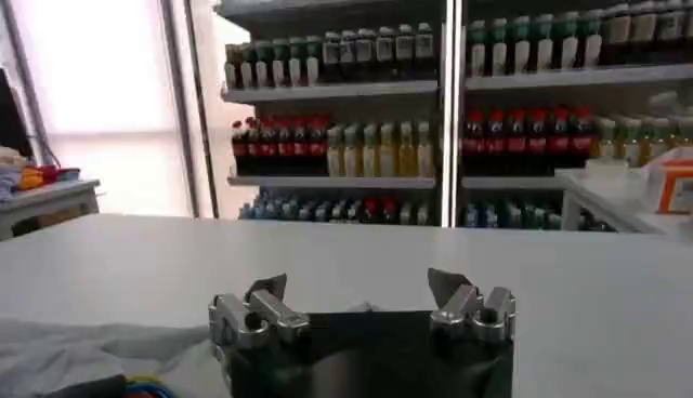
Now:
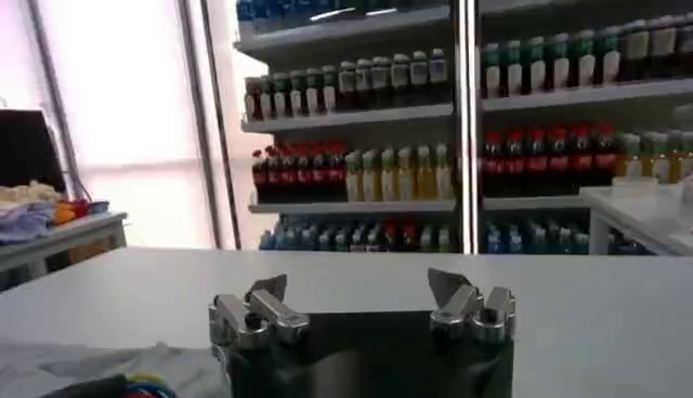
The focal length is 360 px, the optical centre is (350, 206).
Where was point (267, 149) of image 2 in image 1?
[248, 121]
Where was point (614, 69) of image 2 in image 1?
[596, 53]
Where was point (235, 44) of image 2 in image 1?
[216, 8]
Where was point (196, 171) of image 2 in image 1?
[173, 140]
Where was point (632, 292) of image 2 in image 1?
[596, 266]
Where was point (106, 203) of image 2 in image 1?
[77, 171]
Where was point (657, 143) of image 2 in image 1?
[631, 128]
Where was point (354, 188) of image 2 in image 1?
[335, 163]
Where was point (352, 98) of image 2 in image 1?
[335, 71]
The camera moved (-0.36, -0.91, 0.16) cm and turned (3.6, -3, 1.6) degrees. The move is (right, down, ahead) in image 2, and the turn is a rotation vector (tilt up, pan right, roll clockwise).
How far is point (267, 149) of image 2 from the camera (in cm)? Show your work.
Same point in image 1: (248, 121)
Lens distortion: small
With the camera's turn undone = (248, 121) rotated by (-3.6, 3, -1.6) degrees = (267, 148)
Parallax in y = 148 - 149 = -1 px, too small to triangulate
Depth by eye ≈ 169.4 cm
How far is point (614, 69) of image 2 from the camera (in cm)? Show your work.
Same point in image 1: (596, 53)
Lens distortion: small
With the camera's turn undone = (596, 53) rotated by (-3.6, 3, -1.6) degrees = (614, 67)
Parallax in y = 67 - 69 = -2 px, too small to triangulate
Depth by eye ≈ 117.6 cm
